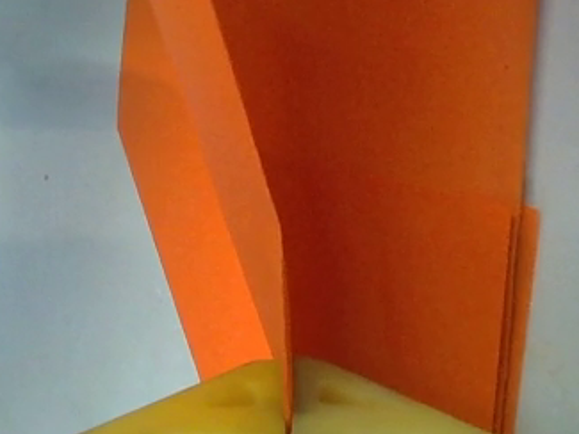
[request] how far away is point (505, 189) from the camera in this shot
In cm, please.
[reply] 8.0 cm
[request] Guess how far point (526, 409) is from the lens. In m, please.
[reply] 0.081 m
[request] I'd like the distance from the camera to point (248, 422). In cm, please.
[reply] 7.5 cm
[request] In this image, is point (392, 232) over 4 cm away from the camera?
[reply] Yes
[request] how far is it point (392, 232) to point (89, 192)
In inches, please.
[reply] 3.7 in
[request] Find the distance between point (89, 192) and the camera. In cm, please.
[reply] 16.3 cm
